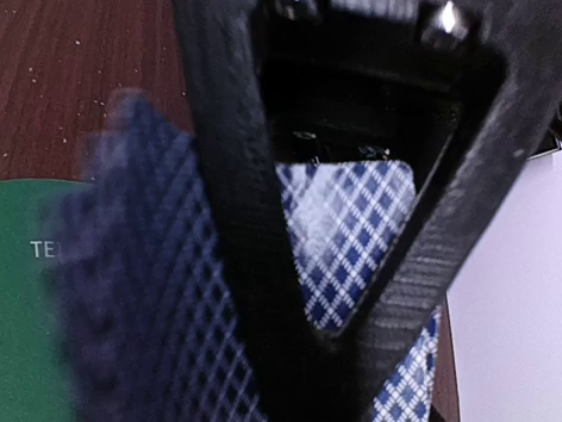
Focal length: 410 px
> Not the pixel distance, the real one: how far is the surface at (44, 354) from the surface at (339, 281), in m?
Straight line: 0.237 m.
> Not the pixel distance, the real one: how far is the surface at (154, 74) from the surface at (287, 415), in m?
Straight line: 0.324 m.
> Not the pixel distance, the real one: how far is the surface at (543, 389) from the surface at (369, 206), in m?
Straight line: 0.591 m.
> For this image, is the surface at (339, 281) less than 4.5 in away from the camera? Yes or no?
yes
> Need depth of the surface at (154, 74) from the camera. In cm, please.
Roughly 32.5 cm from the viewpoint.
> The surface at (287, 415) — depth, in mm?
Roughly 60 mm from the viewpoint.
